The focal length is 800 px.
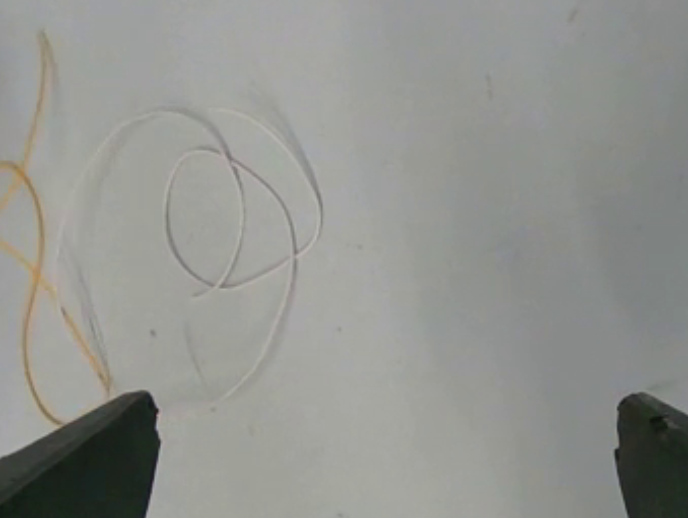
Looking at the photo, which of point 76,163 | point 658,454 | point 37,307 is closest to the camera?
point 658,454

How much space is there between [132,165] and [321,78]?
0.432 feet

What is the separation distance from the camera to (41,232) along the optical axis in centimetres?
48.4

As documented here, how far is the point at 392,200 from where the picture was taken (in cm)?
33.3

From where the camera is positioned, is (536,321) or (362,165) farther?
(362,165)

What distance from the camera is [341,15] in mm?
342

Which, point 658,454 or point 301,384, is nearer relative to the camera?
point 658,454

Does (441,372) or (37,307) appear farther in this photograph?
(37,307)

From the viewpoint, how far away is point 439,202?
0.320 metres

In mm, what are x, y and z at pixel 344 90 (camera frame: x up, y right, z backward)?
(71, 0, -344)

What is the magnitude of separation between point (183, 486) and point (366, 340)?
15.3 cm

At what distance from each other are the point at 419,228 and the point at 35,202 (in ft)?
0.878

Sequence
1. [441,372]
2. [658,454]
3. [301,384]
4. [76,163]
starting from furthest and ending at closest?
[76,163] > [301,384] > [441,372] > [658,454]

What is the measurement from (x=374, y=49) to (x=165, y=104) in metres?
0.129

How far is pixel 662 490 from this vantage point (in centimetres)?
11.8

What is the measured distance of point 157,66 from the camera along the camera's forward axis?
0.413 metres

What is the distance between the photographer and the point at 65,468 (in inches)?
4.22

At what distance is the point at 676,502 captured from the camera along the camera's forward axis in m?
0.112

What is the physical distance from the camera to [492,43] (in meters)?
0.302

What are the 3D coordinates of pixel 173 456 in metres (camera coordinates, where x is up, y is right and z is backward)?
(-0.107, -0.092, -0.429)

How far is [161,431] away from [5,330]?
152 mm

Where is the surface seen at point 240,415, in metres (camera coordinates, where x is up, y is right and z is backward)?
(-0.078, -0.051, -0.397)

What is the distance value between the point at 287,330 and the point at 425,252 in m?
0.085
